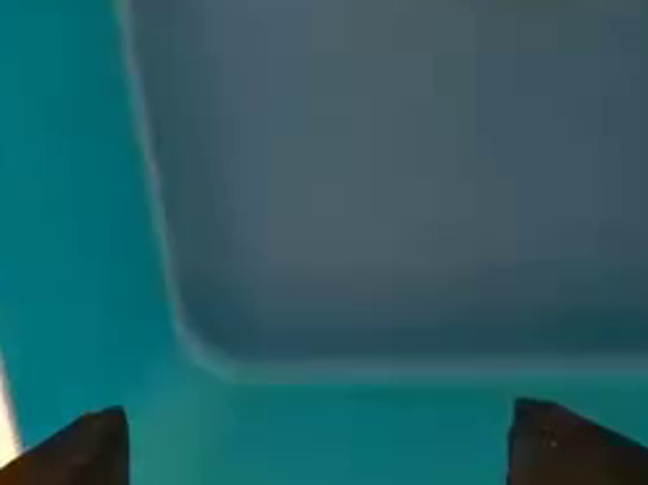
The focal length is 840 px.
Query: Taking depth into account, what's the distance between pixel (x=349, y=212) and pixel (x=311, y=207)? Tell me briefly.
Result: The distance is about 0.9 cm.
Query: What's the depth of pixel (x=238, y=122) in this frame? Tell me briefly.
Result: Estimated at 19.5 cm.
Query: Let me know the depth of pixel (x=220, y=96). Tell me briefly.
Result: I'd say 19.3 cm.
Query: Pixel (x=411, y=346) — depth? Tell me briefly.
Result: The camera is 20.7 cm from pixel (x=411, y=346).
